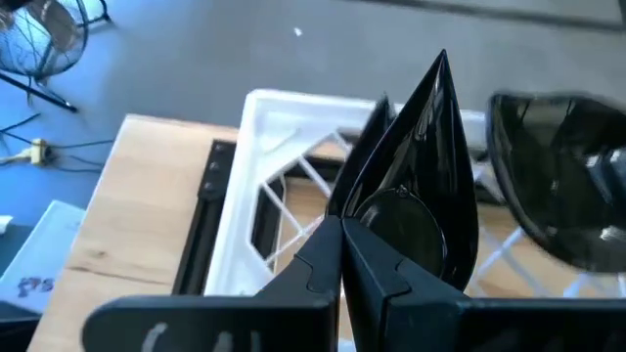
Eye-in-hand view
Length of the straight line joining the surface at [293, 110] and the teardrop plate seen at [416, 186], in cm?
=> Close to 9.2cm.
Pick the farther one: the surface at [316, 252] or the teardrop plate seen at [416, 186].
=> It's the teardrop plate seen at [416, 186].
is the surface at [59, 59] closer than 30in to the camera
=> no
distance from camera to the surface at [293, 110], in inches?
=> The surface at [293, 110] sits about 7.4in away.
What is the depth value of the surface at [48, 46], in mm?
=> About 1138mm from the camera.
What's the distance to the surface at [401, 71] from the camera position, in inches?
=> I'd estimate 51.0in.
